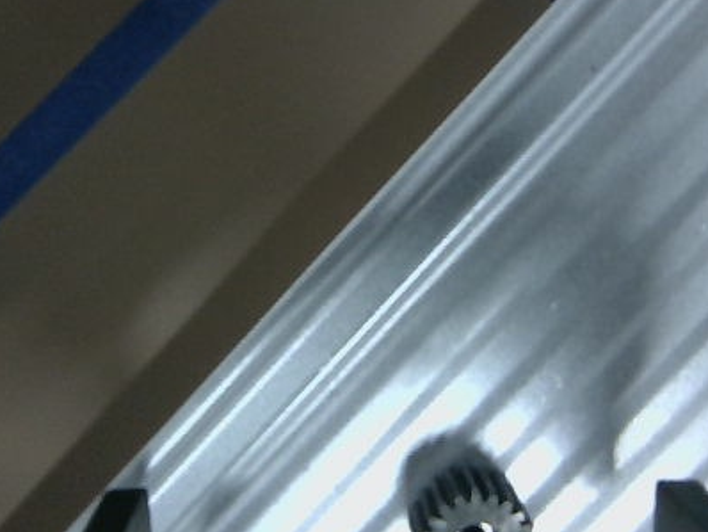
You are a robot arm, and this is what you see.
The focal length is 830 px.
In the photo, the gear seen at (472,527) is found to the right of the gripper.
